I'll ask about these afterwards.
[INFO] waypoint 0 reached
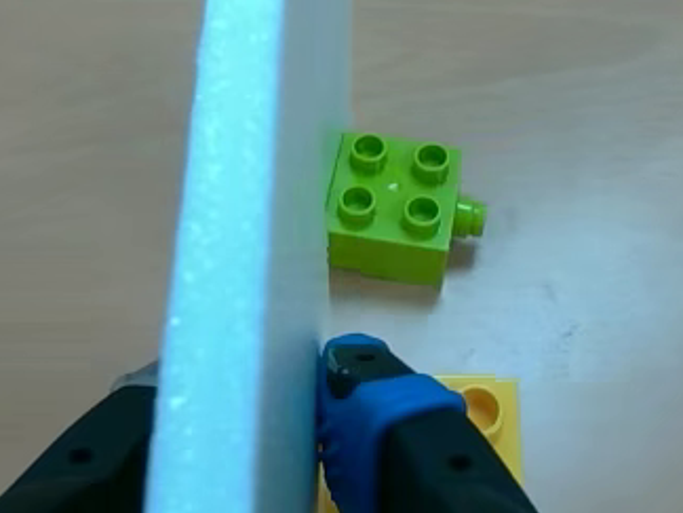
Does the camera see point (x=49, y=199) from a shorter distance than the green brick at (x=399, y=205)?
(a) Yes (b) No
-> (b)
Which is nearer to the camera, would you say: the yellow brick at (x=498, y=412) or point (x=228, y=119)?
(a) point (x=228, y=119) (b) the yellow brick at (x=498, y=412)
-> (a)
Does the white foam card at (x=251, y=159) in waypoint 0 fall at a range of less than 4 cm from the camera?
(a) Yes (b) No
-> (b)
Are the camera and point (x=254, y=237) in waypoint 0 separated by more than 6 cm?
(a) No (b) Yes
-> (b)
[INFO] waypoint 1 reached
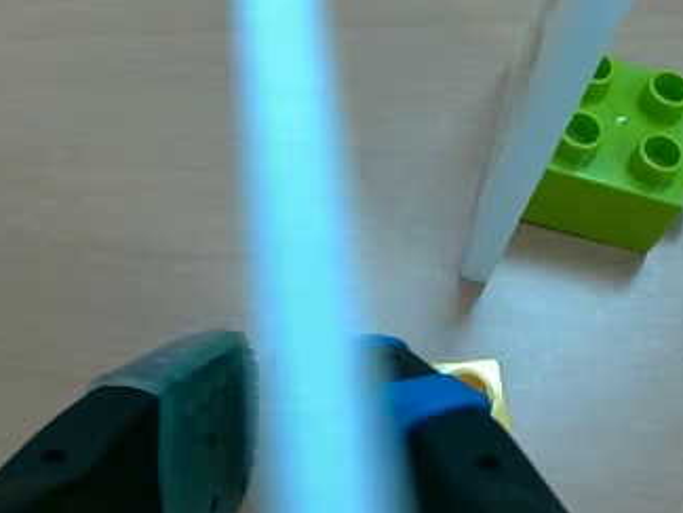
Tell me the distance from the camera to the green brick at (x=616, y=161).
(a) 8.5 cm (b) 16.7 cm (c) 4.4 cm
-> (b)
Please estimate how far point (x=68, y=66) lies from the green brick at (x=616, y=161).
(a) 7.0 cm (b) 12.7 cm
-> (b)
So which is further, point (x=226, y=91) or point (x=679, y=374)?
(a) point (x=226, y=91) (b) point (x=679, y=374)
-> (a)
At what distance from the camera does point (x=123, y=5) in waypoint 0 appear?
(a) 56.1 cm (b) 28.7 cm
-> (b)
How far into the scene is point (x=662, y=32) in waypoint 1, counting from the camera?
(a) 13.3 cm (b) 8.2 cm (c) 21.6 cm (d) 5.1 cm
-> (c)
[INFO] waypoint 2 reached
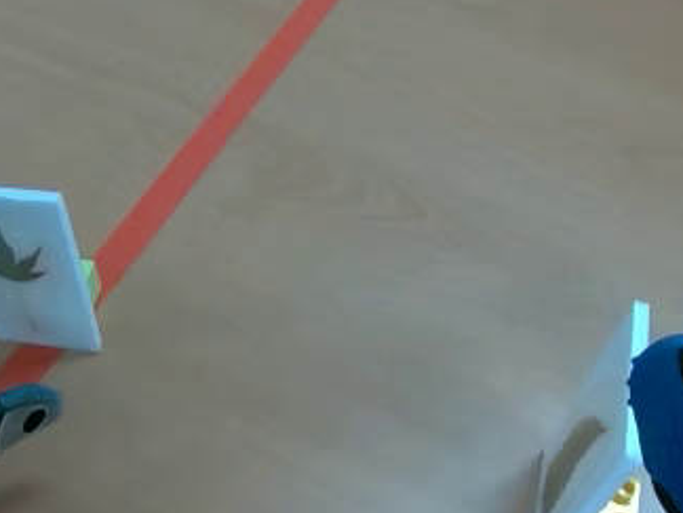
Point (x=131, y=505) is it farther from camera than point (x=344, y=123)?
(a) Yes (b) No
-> (b)
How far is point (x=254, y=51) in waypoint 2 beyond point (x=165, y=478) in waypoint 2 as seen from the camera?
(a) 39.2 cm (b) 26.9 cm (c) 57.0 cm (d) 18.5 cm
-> (d)
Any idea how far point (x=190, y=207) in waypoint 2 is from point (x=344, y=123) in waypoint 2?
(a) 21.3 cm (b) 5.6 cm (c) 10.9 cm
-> (c)
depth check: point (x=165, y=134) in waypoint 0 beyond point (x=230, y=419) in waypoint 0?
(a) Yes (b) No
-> (a)
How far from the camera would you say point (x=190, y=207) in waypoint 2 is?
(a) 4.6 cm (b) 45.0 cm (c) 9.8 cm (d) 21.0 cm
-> (b)
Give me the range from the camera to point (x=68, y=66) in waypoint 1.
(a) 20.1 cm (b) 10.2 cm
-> (a)
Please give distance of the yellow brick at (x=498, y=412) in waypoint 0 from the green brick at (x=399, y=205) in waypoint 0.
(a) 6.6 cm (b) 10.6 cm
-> (a)
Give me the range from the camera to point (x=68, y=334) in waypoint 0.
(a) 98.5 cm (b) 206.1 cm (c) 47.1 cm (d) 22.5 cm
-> (d)
